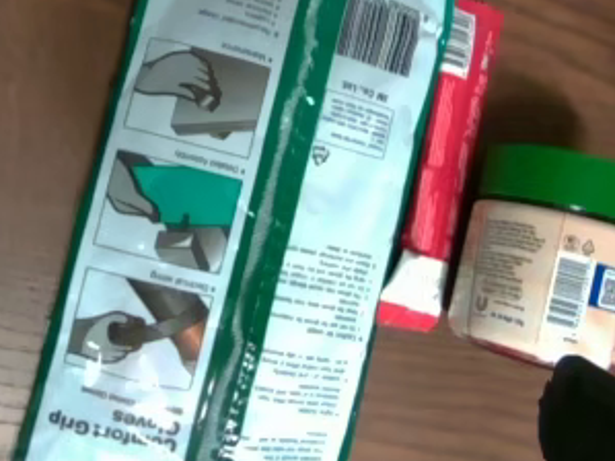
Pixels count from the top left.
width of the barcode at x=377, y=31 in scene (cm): 3.5
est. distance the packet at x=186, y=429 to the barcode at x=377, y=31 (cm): 18.2
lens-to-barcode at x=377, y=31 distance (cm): 28.9
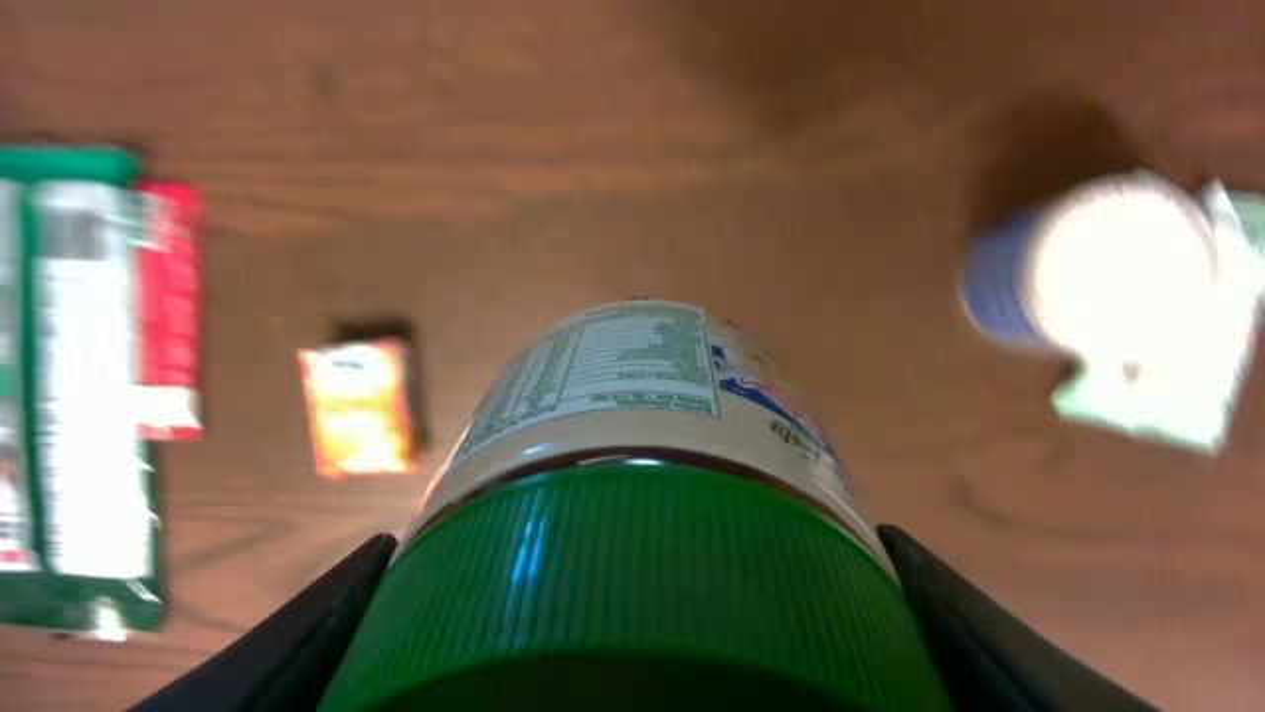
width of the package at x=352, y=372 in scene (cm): 5.5
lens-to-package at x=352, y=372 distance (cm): 35.8
